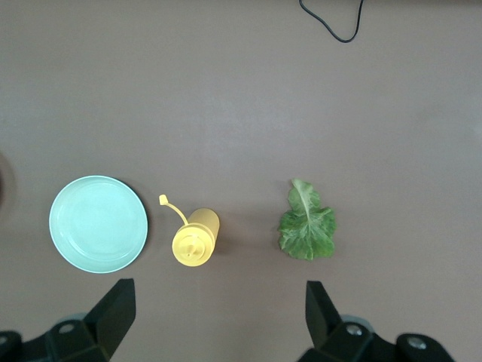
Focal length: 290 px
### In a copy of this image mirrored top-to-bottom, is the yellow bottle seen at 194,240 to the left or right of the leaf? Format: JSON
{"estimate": "left"}

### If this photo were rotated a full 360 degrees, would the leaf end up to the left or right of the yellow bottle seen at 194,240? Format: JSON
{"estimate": "right"}

